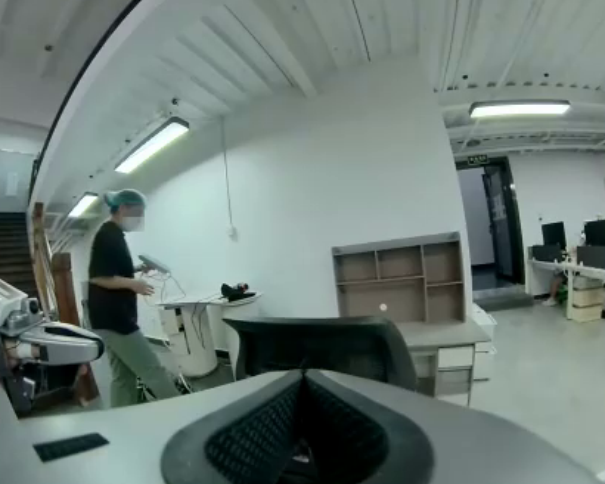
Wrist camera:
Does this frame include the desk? Yep.
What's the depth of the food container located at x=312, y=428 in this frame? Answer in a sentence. I can't spot any food container.
